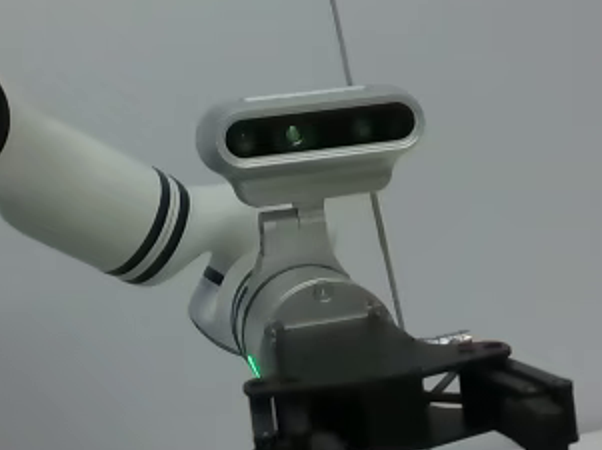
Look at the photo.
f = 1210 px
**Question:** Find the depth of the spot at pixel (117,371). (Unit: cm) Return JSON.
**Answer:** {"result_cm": 87.9}

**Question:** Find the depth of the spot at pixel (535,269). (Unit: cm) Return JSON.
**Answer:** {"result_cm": 91.7}

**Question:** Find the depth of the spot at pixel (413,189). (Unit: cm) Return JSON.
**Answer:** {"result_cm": 90.3}

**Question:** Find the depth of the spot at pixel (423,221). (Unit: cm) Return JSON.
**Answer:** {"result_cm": 90.6}

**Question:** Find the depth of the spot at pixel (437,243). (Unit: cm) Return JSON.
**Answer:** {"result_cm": 90.8}

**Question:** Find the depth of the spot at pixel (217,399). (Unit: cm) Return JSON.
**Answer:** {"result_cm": 88.9}

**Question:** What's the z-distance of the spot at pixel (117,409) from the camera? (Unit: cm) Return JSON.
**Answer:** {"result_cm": 88.2}

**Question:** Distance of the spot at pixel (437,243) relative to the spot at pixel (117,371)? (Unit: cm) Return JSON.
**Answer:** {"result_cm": 25.3}

